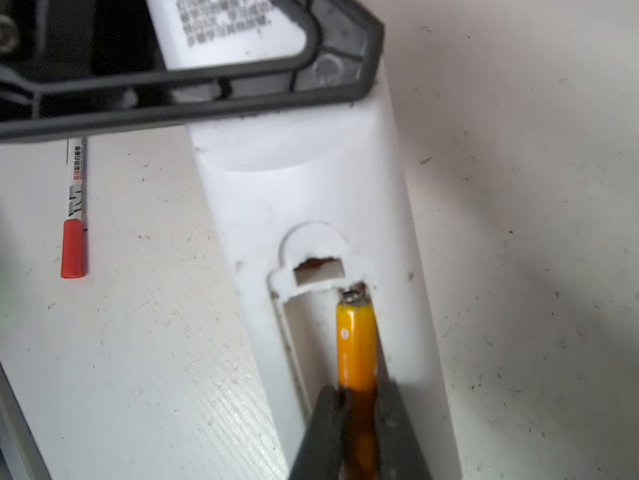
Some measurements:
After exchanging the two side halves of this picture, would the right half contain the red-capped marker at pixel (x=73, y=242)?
yes

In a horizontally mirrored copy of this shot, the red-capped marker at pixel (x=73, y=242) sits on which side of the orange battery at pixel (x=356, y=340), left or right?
right

